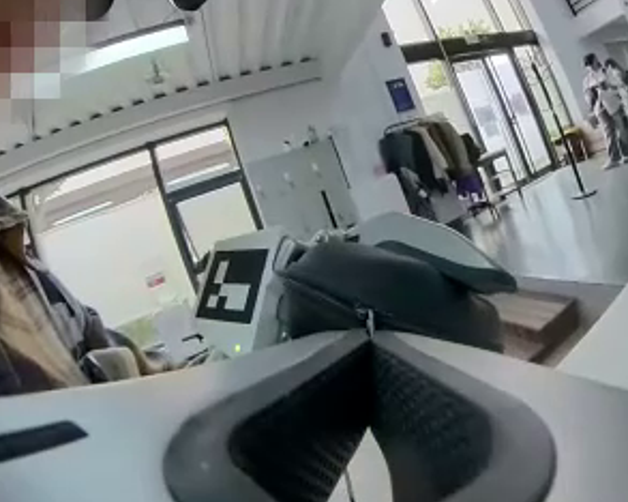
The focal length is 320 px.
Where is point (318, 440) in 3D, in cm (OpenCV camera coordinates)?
(0.0, 5.4, 9.1)

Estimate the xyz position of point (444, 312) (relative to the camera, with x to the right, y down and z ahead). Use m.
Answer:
(0.055, 0.028, 0.133)

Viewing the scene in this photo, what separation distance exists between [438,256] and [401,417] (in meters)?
0.087

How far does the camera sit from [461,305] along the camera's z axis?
0.139 m

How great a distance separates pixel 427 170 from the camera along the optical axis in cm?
312.0

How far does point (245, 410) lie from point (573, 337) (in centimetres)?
194.9

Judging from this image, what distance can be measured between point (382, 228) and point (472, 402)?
5.50 inches

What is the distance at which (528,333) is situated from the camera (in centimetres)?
152.9

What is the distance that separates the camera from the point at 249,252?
24.4cm

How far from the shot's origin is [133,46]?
61.64 inches

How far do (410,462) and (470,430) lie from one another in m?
0.036

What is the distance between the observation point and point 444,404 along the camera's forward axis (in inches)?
3.02

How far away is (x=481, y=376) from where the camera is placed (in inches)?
3.00

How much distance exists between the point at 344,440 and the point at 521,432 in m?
0.061

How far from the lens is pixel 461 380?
7.6 centimetres

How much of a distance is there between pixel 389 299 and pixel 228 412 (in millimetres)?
74

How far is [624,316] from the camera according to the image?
1.717 ft

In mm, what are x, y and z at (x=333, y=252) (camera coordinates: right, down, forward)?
(8, 1, 143)
